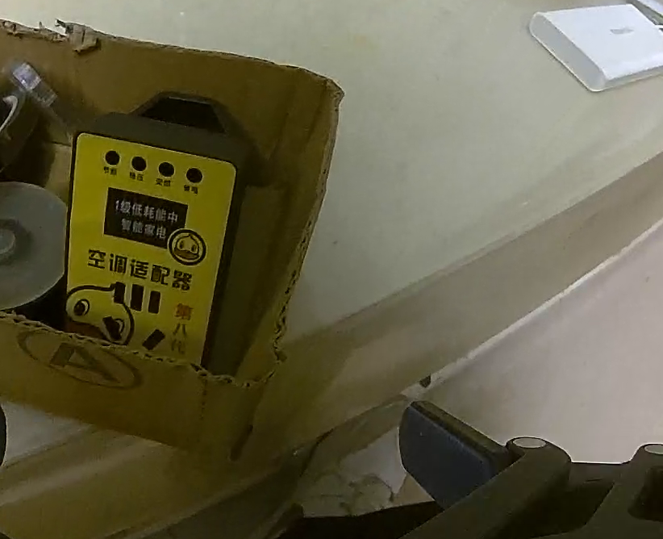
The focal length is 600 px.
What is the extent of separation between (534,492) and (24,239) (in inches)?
7.41

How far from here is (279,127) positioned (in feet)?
0.819

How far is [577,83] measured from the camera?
0.419 m

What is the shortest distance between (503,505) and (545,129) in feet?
1.148

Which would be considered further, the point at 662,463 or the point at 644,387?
the point at 644,387

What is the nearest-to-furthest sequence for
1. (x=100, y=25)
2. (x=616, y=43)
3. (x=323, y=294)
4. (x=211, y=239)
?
(x=211, y=239) < (x=323, y=294) < (x=100, y=25) < (x=616, y=43)

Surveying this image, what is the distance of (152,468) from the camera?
23.7 cm

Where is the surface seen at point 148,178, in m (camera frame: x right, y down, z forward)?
(-0.055, -0.028, 0.175)

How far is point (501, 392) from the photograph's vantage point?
40.8cm

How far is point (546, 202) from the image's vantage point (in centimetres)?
34.2

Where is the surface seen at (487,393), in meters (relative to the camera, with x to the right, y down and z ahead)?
(0.110, 0.084, 0.404)

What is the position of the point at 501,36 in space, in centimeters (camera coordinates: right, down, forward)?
(13.6, -17.4, 42.7)

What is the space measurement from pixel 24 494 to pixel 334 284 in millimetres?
162

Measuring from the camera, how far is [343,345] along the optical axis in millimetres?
279

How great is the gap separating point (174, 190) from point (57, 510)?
0.145 metres

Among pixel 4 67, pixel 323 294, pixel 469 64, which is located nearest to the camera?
pixel 4 67

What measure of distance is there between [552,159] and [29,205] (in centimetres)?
30.5

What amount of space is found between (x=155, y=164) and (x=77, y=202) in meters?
0.030

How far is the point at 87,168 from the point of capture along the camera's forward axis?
17.4 cm

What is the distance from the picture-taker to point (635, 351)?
1.518 feet

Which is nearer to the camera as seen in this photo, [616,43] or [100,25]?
[100,25]

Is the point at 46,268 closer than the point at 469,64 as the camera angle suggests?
Yes

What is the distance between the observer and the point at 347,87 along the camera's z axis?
352 mm
